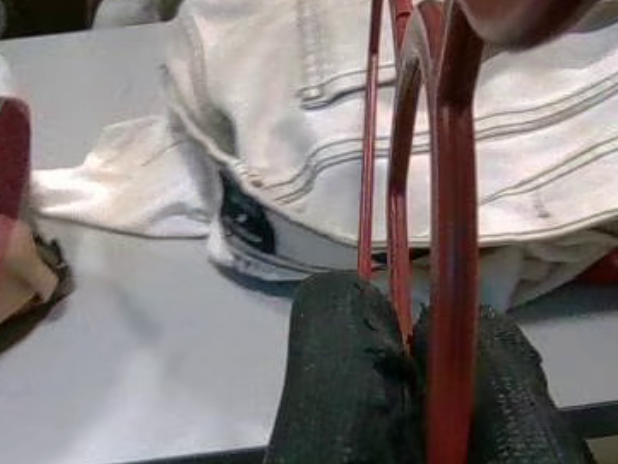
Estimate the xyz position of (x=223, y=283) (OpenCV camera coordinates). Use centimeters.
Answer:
(-3.6, 2.3, 29.7)

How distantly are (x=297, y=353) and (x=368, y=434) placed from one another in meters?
0.02

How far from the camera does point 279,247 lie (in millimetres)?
260

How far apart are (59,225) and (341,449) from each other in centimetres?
34.0

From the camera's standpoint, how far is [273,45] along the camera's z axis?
312mm

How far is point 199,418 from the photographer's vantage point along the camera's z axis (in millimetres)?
229

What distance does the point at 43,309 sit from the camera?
297 millimetres

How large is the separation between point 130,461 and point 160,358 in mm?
48

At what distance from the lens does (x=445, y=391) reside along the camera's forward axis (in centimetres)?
6.0

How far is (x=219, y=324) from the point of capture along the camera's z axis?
27.2 cm

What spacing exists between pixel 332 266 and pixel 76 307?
0.389 ft

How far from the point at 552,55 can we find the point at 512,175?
2.50 inches

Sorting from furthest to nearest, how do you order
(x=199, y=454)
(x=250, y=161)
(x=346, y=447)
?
(x=250, y=161), (x=199, y=454), (x=346, y=447)

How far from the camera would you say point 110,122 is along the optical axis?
515 millimetres

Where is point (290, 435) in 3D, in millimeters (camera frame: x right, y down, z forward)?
(-2, 19, 62)

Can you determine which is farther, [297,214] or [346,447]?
[297,214]

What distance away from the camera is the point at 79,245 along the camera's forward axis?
344 mm

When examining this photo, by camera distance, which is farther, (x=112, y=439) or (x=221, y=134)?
(x=221, y=134)

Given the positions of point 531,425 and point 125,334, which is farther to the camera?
point 125,334

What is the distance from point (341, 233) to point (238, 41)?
0.14 m

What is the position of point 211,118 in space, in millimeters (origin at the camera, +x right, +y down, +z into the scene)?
(-43, -49, 313)

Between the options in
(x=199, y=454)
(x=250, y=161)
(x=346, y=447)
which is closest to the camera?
(x=346, y=447)

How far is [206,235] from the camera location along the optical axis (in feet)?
1.10
